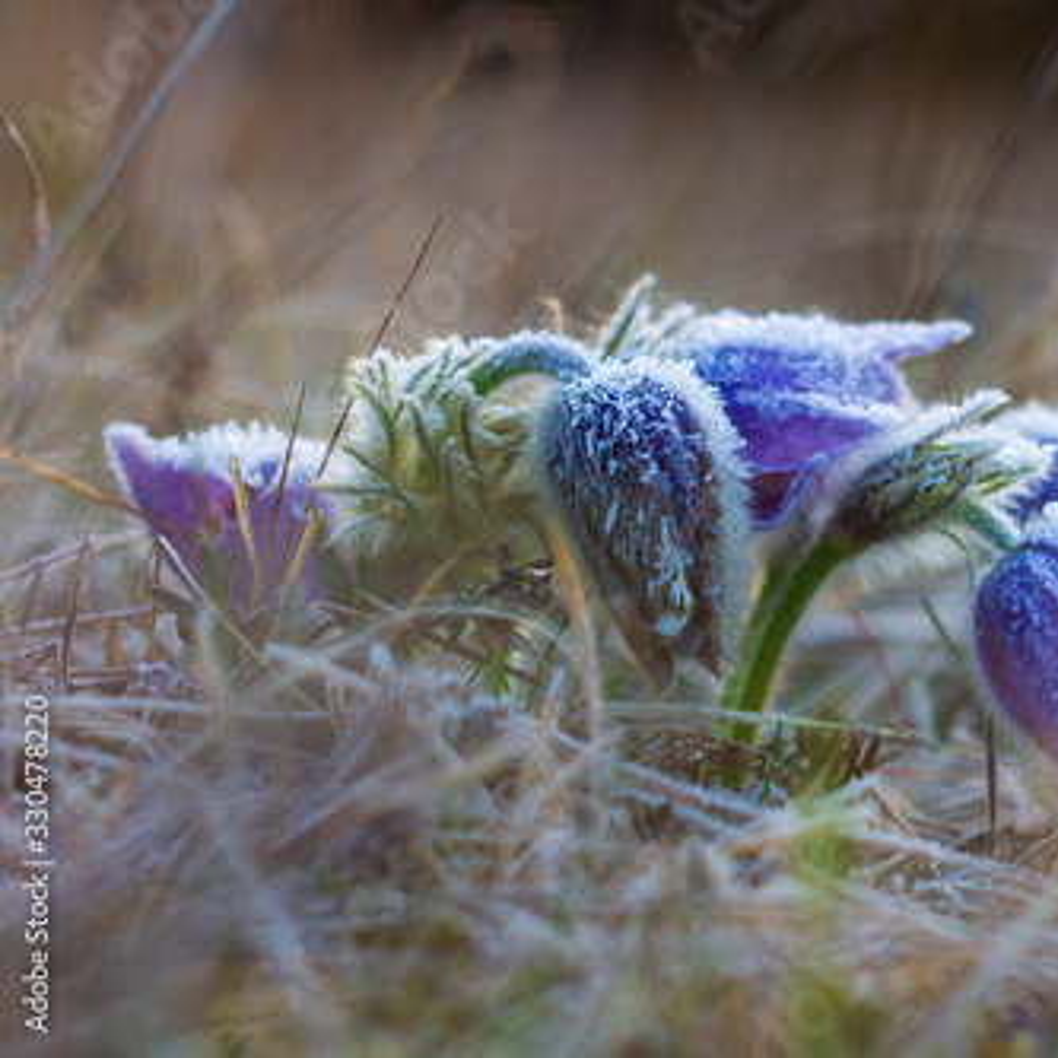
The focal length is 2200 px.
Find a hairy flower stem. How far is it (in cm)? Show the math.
Position in the image: (776, 627)
Endpoints: (732, 735), (824, 538)
Span in the image = √((824 - 732)² + (735 - 538)²) = 217 px
Real span ≈ 2.6 cm
Distance from the camera = focal length · real span / span in the image = 2200 · 2.6 / 217 = 26.4 cm
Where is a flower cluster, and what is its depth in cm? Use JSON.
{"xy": [719, 500], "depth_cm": 24.5}
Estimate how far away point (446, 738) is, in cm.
23.1
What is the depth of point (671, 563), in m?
0.239
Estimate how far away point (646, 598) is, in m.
0.242
